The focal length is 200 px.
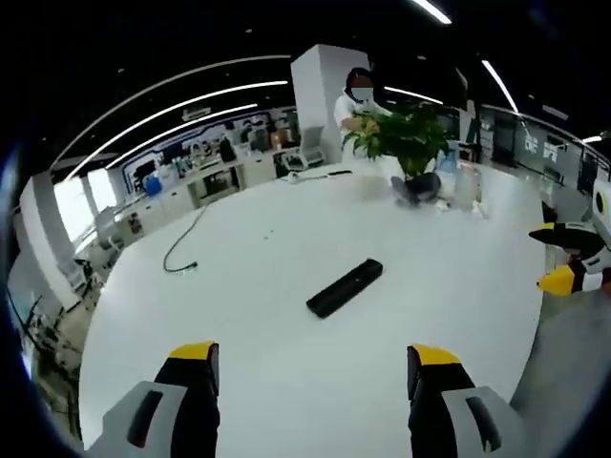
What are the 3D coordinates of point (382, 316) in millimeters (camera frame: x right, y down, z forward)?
(97, 104, 274)

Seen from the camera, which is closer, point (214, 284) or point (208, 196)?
point (214, 284)

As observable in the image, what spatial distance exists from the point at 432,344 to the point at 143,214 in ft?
9.477

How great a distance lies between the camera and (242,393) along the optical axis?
0.646 feet

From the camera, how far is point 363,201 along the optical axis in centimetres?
62.0

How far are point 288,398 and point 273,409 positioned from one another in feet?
0.082

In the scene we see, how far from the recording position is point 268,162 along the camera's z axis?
8.160 feet

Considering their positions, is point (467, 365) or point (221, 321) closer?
point (467, 365)

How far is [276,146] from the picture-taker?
271.3 cm

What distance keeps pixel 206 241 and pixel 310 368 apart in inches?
19.77

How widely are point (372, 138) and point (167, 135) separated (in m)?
5.737

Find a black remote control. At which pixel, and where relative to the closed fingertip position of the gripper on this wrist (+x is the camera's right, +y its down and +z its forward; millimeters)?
(345,287), offset (49, 18, 197)

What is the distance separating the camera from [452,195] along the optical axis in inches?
20.83

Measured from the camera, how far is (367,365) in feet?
0.704

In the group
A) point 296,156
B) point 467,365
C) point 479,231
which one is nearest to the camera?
point 467,365

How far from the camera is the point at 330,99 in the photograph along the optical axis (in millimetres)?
2498

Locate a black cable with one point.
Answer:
[165, 259]

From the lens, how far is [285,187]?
2.890 ft

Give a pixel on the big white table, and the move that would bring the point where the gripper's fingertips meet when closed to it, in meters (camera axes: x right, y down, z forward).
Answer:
(259, 287), offset (-0.106, 0.029, 0.242)

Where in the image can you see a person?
(355,100)

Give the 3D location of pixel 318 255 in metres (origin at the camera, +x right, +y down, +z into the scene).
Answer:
(0.004, 0.020, 0.422)
